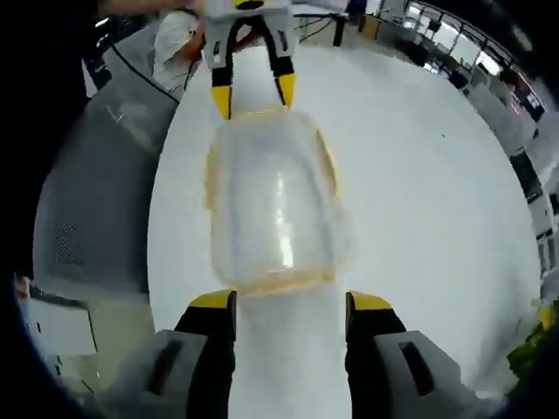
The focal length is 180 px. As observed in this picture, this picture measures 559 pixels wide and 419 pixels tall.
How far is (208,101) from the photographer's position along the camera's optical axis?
0.311 m

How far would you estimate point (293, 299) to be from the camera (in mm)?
185

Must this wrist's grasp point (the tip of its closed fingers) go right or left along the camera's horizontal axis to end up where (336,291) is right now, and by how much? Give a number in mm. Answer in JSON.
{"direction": "right", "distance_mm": 44}

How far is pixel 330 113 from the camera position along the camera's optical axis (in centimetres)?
28.9

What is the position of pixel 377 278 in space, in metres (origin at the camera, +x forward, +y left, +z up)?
(0.190, -0.108, -0.077)

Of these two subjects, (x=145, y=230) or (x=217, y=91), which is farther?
(x=145, y=230)

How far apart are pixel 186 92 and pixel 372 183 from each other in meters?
0.460

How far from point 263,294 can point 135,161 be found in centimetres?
31.7

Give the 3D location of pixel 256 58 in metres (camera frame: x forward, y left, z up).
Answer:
(0.395, 0.087, 0.447)

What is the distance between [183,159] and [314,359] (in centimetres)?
33.0

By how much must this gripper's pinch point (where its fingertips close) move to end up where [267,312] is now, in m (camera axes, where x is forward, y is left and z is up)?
(0.052, 0.031, -0.052)

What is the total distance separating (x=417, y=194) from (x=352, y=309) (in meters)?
0.238

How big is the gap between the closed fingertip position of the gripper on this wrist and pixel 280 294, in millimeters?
70

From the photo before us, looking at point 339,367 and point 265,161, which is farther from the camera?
point 265,161

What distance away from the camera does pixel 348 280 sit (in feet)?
0.627

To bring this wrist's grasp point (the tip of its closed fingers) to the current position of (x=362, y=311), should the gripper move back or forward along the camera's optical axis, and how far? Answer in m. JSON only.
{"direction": "back", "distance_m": 0.049}

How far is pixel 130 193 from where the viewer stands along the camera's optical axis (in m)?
0.226

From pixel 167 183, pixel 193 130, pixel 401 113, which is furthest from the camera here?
pixel 401 113

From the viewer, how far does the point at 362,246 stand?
205 mm

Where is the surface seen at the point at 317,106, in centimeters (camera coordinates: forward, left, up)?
(29.7, -5.7, 19.6)

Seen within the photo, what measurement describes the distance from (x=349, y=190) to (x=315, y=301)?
144 mm

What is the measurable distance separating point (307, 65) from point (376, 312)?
532 mm

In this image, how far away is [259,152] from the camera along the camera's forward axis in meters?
0.242

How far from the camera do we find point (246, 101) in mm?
300

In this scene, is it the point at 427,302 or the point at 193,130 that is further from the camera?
the point at 193,130

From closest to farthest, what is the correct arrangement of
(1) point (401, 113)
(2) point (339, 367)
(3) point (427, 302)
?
(2) point (339, 367) → (3) point (427, 302) → (1) point (401, 113)

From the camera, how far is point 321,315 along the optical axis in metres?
0.177
